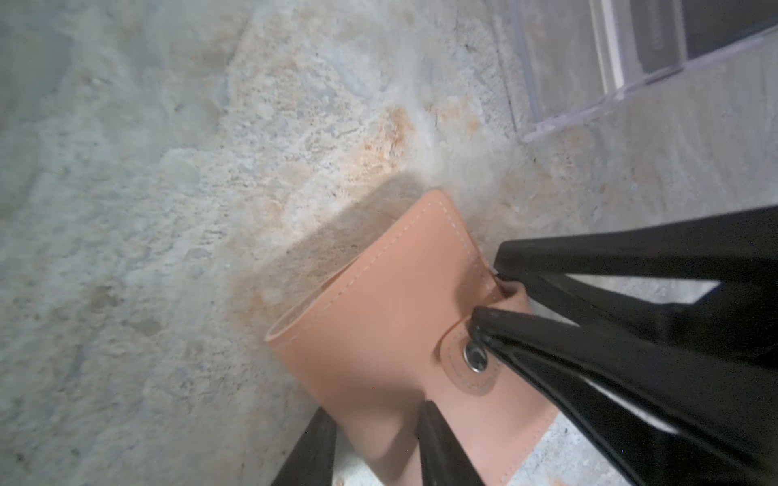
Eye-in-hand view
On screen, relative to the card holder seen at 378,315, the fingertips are lower.
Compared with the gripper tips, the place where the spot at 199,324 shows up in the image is higher.
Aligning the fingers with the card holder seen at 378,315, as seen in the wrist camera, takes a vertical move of 1.3 inches up.
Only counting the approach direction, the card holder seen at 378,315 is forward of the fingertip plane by 0.3 inches.
